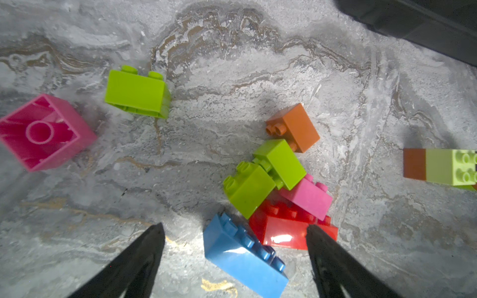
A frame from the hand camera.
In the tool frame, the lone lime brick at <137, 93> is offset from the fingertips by 61 millimetres to the left, 66 millimetres up and 43 millimetres forward.
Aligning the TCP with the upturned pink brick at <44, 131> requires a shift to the left.
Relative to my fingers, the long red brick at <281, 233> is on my right.
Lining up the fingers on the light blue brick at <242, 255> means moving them 5 millimetres to the right and 31 millimetres down.
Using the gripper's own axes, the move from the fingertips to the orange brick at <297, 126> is 48 millimetres to the right, 40 millimetres up and 56 millimetres forward.
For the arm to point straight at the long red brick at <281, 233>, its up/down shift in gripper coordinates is 25 millimetres down.
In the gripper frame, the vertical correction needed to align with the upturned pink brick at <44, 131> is 46 millimetres up.
